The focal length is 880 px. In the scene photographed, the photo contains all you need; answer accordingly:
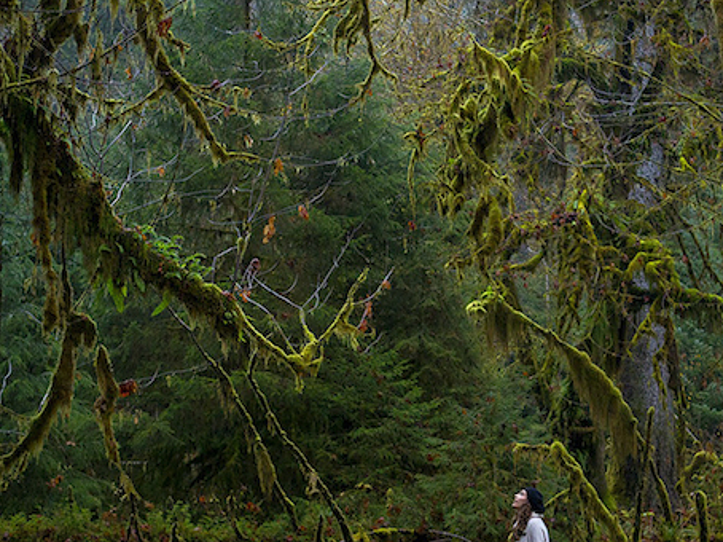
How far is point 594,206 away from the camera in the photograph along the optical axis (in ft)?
35.4

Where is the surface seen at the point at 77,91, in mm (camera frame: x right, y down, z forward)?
(-2131, -1341, 6660)

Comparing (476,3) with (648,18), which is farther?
(476,3)

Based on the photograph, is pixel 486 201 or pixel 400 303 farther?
pixel 400 303

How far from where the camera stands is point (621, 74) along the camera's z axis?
12.6 metres

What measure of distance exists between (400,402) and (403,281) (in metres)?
2.41

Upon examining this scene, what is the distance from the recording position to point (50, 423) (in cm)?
652

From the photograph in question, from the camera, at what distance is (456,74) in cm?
1110

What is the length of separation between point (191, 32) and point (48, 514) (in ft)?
27.1

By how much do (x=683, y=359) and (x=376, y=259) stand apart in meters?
9.09

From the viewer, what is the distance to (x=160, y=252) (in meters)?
6.90

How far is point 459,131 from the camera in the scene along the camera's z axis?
8.72 m

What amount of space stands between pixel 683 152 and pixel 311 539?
6776 millimetres

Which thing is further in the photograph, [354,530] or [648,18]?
[648,18]

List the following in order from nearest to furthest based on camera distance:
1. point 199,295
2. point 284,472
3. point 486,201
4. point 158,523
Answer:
point 199,295, point 486,201, point 158,523, point 284,472

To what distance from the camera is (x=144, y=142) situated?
14472mm

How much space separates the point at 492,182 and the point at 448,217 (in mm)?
575

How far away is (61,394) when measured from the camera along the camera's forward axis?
647 cm

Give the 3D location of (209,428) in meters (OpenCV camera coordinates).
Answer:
(-2.37, 2.45, 13.70)

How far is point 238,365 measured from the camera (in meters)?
14.2

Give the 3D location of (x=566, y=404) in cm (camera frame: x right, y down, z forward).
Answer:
(273, 177, 1168)

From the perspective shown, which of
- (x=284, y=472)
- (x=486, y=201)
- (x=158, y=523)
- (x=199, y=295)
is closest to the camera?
(x=199, y=295)

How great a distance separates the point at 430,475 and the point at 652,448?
409 cm
